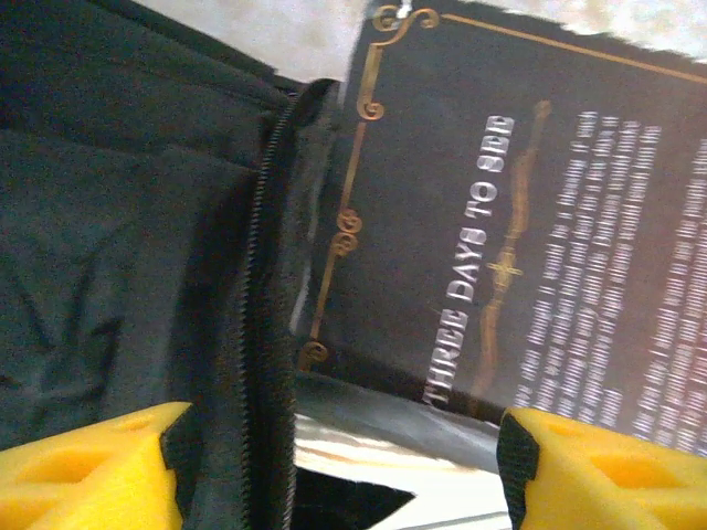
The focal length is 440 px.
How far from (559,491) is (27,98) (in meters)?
0.273

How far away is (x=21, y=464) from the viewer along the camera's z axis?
0.216 ft

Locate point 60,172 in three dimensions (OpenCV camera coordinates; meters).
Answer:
(-0.138, -0.046, 0.208)

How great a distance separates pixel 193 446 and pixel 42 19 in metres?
0.244

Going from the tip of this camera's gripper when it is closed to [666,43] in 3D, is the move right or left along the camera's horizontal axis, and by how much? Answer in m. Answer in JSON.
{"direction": "right", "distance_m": 0.336}

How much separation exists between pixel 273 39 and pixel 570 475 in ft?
1.219

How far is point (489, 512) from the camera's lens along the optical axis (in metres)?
0.399

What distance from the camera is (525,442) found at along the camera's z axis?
3.18 inches

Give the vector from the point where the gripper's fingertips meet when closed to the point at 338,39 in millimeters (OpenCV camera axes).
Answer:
(-7, -228, 271)

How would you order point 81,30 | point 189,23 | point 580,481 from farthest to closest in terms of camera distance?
1. point 189,23
2. point 81,30
3. point 580,481

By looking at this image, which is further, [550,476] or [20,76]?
[20,76]

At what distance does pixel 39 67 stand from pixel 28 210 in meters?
0.079

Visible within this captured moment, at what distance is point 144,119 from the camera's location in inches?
9.12

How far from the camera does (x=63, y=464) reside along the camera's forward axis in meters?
0.072

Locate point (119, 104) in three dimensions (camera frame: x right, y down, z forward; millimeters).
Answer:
(-120, -87, 229)

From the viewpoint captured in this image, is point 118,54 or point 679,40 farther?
point 679,40

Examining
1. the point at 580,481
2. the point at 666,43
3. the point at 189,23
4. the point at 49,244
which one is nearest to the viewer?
the point at 580,481

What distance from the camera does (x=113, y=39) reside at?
0.755ft

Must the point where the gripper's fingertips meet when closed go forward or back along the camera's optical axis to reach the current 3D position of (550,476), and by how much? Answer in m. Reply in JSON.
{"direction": "back", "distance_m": 0.022}

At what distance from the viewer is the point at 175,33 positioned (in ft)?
0.794

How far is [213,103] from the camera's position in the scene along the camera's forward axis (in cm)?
24.7

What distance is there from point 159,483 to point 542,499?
2.64 inches

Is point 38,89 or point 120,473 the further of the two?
point 38,89

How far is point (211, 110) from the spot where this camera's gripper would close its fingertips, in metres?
0.210

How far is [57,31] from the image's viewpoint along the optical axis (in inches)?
8.78

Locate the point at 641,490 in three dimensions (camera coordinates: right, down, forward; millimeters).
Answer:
(42, 32, 61)

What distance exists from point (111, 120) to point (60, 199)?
0.052 m
